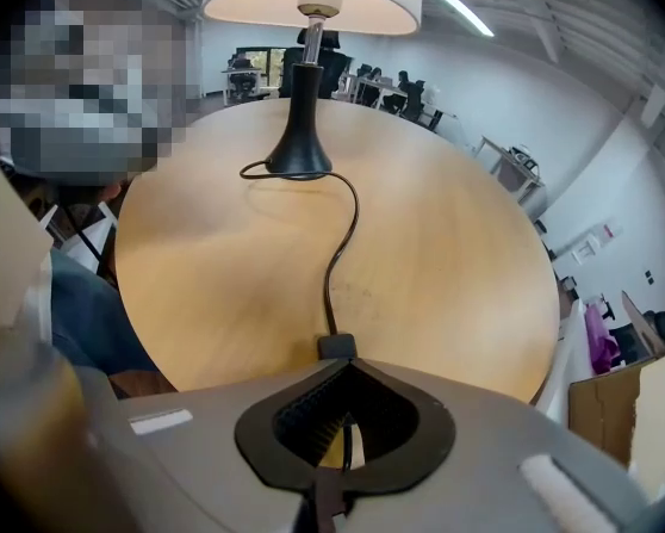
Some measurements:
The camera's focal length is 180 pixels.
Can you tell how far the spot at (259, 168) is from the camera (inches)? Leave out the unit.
9.2

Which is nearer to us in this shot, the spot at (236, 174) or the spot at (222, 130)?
spot at (236, 174)

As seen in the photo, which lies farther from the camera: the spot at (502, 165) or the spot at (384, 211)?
spot at (502, 165)

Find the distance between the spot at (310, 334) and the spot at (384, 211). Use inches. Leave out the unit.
6.9

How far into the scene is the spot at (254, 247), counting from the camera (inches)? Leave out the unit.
6.5

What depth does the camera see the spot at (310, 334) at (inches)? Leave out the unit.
5.2

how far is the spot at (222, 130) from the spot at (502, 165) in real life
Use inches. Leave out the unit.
164.5

